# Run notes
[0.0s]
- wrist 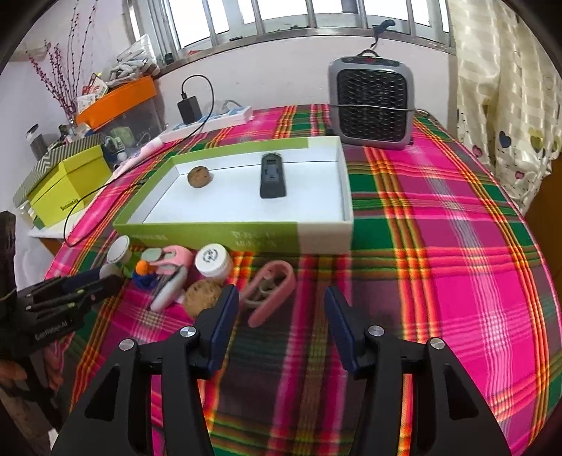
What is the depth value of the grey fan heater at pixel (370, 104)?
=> around 0.219 metres
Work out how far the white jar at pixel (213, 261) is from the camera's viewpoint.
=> around 0.153 metres
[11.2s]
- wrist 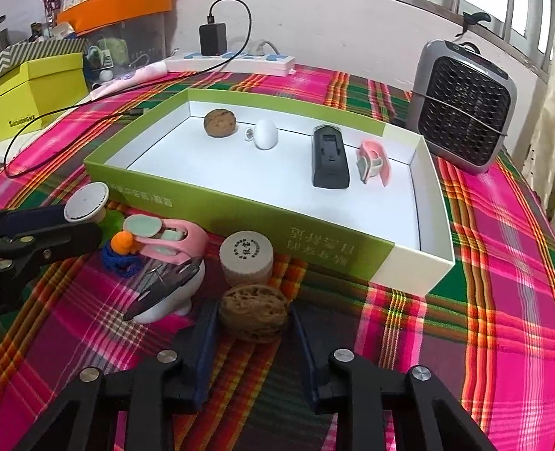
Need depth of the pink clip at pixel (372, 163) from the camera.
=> around 0.198 metres
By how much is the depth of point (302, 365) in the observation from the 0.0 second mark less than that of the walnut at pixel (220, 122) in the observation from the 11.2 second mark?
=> 0.105 metres
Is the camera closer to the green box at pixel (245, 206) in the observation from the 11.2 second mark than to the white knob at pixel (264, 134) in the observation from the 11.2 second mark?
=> yep
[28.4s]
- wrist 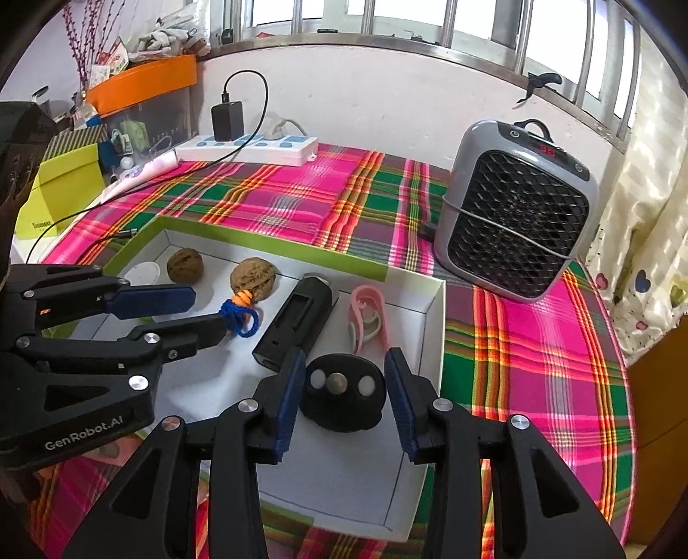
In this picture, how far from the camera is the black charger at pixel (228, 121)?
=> around 0.323 metres
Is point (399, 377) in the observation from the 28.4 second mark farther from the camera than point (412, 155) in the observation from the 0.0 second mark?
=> nope
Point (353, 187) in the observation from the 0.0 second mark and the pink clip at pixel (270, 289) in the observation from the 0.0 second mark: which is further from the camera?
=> point (353, 187) in the observation from the 0.0 second mark
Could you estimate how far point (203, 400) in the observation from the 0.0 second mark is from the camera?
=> around 0.101 metres
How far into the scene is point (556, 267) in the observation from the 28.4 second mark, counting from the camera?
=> around 0.150 metres
